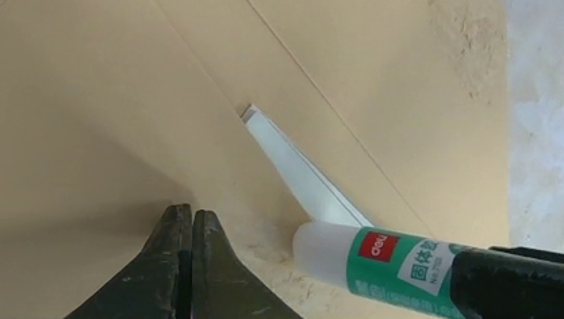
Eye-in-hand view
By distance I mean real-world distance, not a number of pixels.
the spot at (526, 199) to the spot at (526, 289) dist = 13.4 centimetres
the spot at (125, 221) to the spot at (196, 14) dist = 5.3 centimetres
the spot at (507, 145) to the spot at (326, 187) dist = 9.0 centimetres
